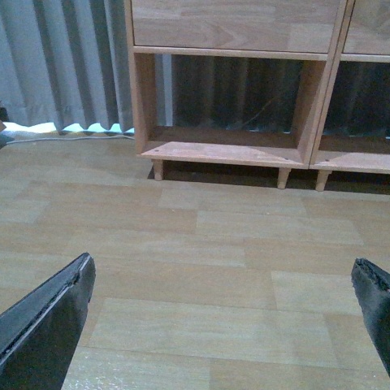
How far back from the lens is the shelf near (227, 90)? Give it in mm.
1356 mm.

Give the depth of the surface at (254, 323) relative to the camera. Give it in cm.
70.4 cm.

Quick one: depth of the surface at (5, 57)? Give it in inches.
53.7 in.

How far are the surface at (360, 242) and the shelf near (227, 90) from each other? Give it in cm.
78.7 cm.

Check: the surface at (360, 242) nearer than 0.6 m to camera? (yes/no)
No.

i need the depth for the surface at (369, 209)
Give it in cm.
109.0 cm.

